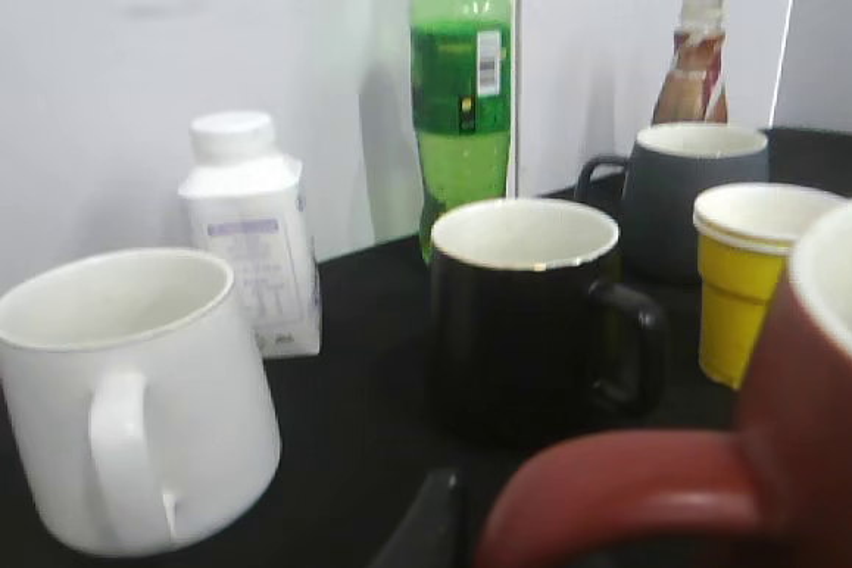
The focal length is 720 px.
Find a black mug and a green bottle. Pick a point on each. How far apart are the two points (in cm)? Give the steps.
Black mug: pixel (527, 293), depth ≈ 27.9 cm
Green bottle: pixel (462, 59), depth ≈ 41.5 cm
Difference across the image ≈ 14.3 cm
Depth difference = 41.5 - 27.9 = 13.6 cm
Distance = √(difference across the image² + depth difference²) = √(14.3² + 13.6²) = 19.7 cm
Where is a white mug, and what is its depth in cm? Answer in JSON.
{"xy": [136, 386], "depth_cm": 22.3}
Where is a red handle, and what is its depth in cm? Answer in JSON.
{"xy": [548, 533], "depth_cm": 7.2}
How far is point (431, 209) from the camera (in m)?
0.460
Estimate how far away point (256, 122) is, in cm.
34.6
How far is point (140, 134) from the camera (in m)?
0.402
